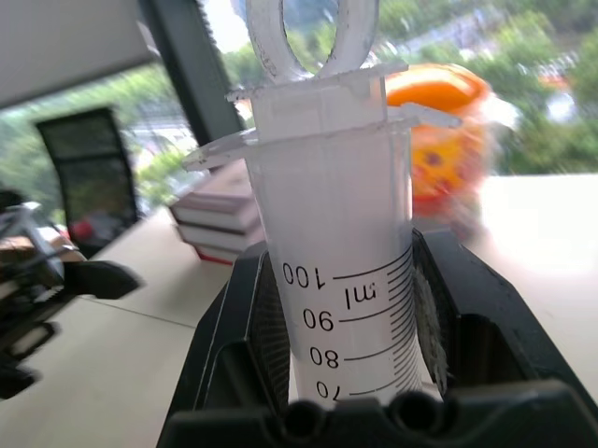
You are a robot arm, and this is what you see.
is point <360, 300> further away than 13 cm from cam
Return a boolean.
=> False
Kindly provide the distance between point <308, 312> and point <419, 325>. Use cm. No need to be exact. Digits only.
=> 3
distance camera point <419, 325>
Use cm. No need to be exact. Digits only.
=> 9
